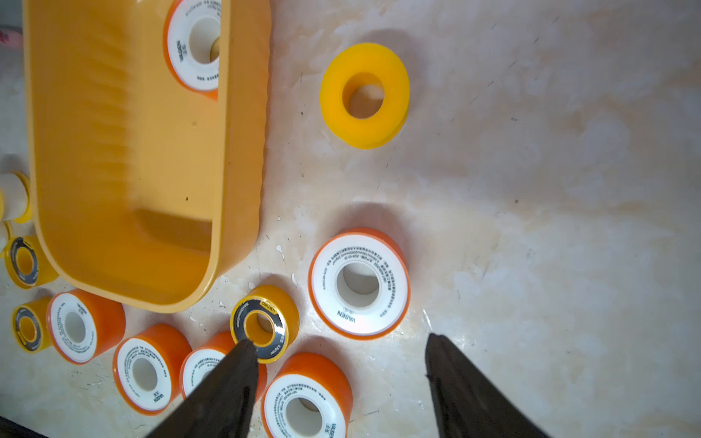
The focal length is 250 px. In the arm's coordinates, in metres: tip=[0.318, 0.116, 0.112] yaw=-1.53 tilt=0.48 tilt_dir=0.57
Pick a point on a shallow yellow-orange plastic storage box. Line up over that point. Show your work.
Shallow yellow-orange plastic storage box: pixel (147, 156)
Going straight down, the gripper lands at: (374, 283)
Gap right in the picture: about -0.217 m
Gap up in the picture: about 0.090 m
Picture right, in the arm's axes = (cos(yaw), sin(yaw)) = (cos(-1.53), sin(-1.53)) = (0.041, -0.999)
Picture up, in the arm's axes = (-sin(yaw), cos(yaw)) = (0.999, 0.041)
Move = gap right * picture right + gap up * picture up = -0.217 * (0.041, -0.999) + 0.090 * (0.999, 0.041) = (0.081, 0.220) m
New position = tip + move = (0.318, 0.116) + (0.081, 0.220) = (0.399, 0.336) m
Length of the move = sqrt(0.081^2 + 0.220^2) = 0.234 m
Lined up already (within 0.02 m)? 0.234 >= 0.02, so no
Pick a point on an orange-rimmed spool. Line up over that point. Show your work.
Orange-rimmed spool: pixel (205, 358)
Going straight down, the gripper lands at: (374, 283)
Gap right in the picture: about -0.145 m
Gap up in the picture: about -0.075 m
Picture right, in the arm's axes = (cos(yaw), sin(yaw)) = (cos(-1.53), sin(-1.53)) = (0.041, -0.999)
Picture up, in the arm's axes = (-sin(yaw), cos(yaw)) = (0.999, 0.041)
Move = gap right * picture right + gap up * picture up = -0.145 * (0.041, -0.999) + (-0.075) * (0.999, 0.041) = (-0.081, 0.142) m
New position = tip + move = (0.318, 0.116) + (-0.081, 0.142) = (0.237, 0.258) m
Length of the move = sqrt((-0.081)^2 + 0.142^2) = 0.163 m
Lined up already (within 0.02 m)? 0.163 >= 0.02, so no
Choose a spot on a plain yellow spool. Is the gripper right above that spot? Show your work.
Plain yellow spool: pixel (366, 64)
Going straight down, the gripper lands at: (374, 283)
Gap right in the picture: about -0.006 m
Gap up in the picture: about 0.134 m
Picture right, in the arm's axes = (cos(yaw), sin(yaw)) = (cos(-1.53), sin(-1.53)) = (0.041, -0.999)
Picture up, in the arm's axes = (-sin(yaw), cos(yaw)) = (0.999, 0.041)
Move = gap right * picture right + gap up * picture up = -0.006 * (0.041, -0.999) + 0.134 * (0.999, 0.041) = (0.134, 0.011) m
New position = tip + move = (0.318, 0.116) + (0.134, 0.011) = (0.452, 0.127) m
Length of the move = sqrt(0.134^2 + 0.011^2) = 0.134 m
Lined up (within 0.02 m)? 0.134 >= 0.02, so no
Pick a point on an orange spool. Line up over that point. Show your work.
Orange spool: pixel (149, 356)
Going straight down, the gripper lands at: (374, 283)
Gap right in the picture: about -0.209 m
Gap up in the picture: about -0.085 m
Picture right, in the arm's axes = (cos(yaw), sin(yaw)) = (cos(-1.53), sin(-1.53)) = (0.041, -0.999)
Picture up, in the arm's axes = (-sin(yaw), cos(yaw)) = (0.999, 0.041)
Move = gap right * picture right + gap up * picture up = -0.209 * (0.041, -0.999) + (-0.085) * (0.999, 0.041) = (-0.093, 0.205) m
New position = tip + move = (0.318, 0.116) + (-0.093, 0.205) = (0.225, 0.321) m
Length of the move = sqrt((-0.093)^2 + 0.205^2) = 0.225 m
Lined up already (within 0.02 m)? 0.225 >= 0.02, so no
